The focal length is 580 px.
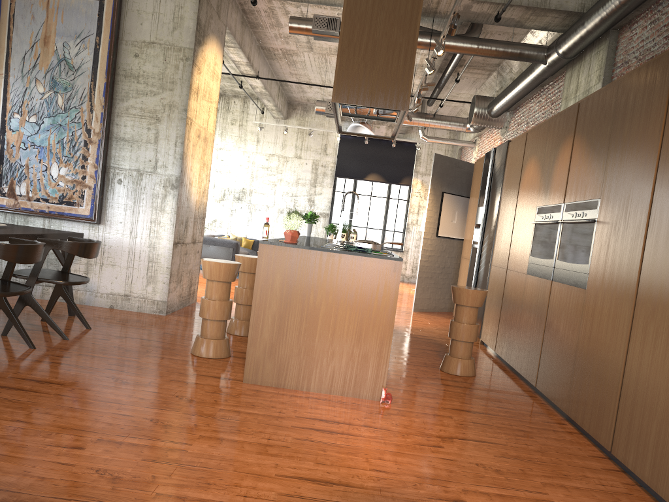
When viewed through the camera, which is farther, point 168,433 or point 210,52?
point 210,52

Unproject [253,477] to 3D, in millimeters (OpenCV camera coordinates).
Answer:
(-454, 1170, 3261)

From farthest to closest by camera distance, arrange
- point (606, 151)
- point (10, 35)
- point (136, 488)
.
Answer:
point (10, 35)
point (606, 151)
point (136, 488)

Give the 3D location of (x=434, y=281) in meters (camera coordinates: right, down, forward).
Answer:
(2.03, 0.24, 11.74)

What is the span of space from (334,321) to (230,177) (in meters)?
14.6

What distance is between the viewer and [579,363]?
4992mm

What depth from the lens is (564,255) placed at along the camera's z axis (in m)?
5.69

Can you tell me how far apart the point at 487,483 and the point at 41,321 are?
17.0ft

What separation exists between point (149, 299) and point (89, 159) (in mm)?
1989

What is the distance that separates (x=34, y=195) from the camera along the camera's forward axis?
7638 millimetres

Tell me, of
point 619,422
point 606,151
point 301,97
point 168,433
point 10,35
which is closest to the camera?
point 168,433

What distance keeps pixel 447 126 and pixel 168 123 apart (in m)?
8.46

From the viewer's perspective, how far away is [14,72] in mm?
7535

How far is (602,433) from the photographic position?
4399 mm

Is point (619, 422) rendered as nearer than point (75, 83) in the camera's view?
Yes

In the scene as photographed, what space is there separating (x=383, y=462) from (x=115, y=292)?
17.3 feet

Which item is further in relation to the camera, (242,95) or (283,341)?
(242,95)

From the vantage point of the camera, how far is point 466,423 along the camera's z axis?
15.5ft

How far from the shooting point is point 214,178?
18765 mm

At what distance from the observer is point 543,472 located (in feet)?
12.8

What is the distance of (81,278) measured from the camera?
6.21m

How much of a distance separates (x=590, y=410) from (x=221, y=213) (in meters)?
15.6

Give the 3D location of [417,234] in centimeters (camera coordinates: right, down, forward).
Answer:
(268, -112, 1865)
